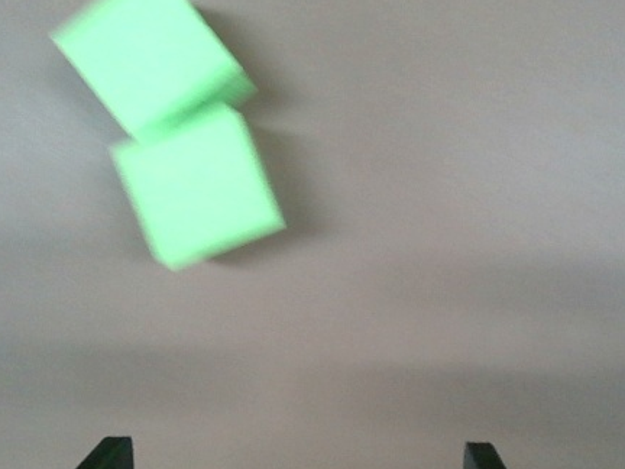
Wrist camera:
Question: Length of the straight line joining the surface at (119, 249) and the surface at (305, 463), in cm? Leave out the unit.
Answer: 17.2

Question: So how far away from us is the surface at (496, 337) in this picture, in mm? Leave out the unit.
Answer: 331

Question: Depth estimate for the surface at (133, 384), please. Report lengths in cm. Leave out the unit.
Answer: 33.9

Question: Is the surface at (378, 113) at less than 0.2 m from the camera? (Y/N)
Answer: N

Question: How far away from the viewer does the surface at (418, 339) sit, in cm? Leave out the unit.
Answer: 33.3

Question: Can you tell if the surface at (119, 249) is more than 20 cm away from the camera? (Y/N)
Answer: Y

